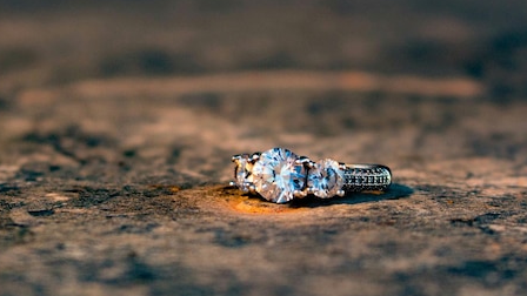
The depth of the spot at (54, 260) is 13.8 centimeters.
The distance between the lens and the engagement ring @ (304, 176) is 15.4 centimeters.
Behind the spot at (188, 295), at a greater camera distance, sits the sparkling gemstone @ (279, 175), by 2.4 centimeters.
